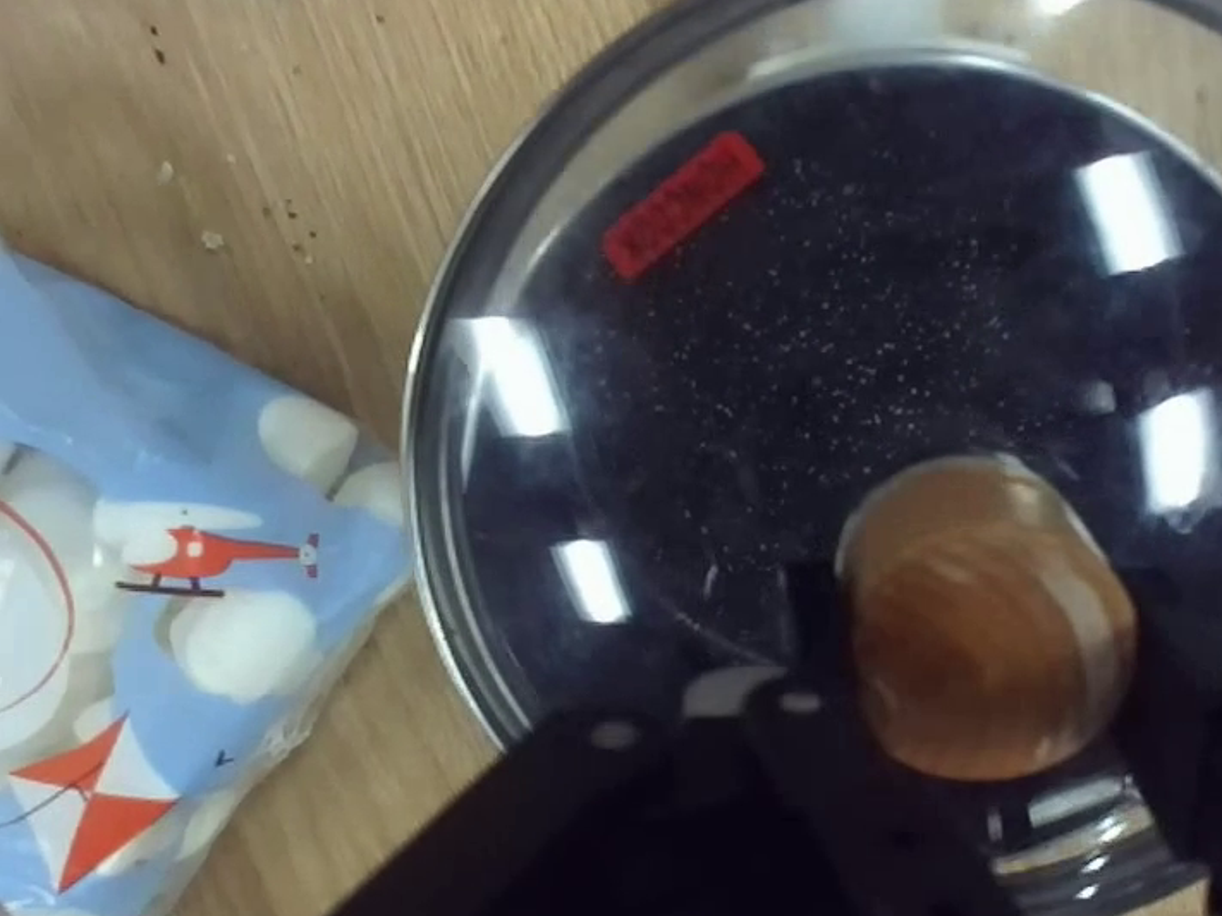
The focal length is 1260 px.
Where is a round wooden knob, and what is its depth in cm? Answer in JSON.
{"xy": [989, 602], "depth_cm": 14.3}
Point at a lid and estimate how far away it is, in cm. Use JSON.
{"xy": [982, 193], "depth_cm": 17.4}
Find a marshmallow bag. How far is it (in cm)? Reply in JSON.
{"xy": [35, 554], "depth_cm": 25.9}
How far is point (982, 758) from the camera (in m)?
0.15
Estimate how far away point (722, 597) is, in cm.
19.6
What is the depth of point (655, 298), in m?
0.18
